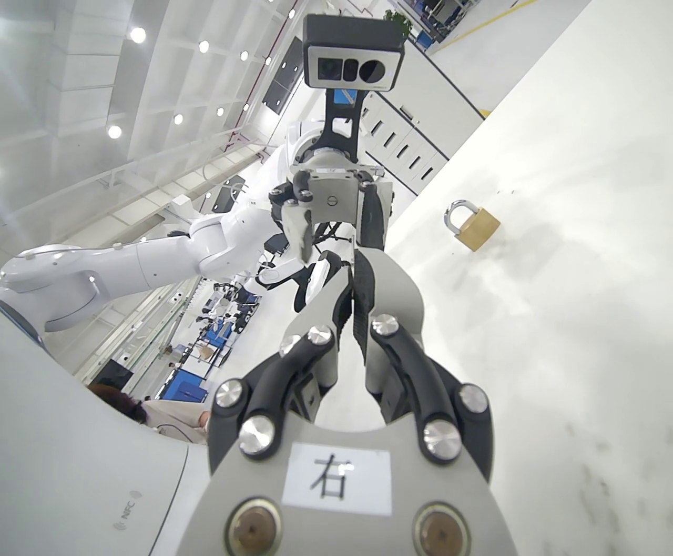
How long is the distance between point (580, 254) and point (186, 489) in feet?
1.571

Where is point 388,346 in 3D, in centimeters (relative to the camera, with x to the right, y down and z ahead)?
(1.4, 2.5, 7.6)

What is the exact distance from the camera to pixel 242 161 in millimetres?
5741

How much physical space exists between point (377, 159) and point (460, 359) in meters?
1.995

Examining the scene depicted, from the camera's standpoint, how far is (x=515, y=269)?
0.243 meters

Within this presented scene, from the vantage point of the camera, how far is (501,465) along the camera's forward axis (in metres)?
0.165

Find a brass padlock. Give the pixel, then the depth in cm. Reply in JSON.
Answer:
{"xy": [476, 227], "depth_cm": 29.2}

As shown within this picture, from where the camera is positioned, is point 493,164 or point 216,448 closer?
point 216,448

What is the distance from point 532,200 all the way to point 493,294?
0.374 ft

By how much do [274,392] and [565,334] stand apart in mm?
211

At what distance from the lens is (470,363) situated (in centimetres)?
23.2

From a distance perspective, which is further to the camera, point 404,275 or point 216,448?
point 404,275

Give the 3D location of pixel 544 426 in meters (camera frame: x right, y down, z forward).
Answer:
(0.132, 0.107, 0.156)

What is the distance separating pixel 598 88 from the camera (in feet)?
0.842

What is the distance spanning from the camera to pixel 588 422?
138 millimetres

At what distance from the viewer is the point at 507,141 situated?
36.0cm

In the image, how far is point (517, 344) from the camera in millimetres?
204

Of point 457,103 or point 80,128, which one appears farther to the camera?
point 80,128
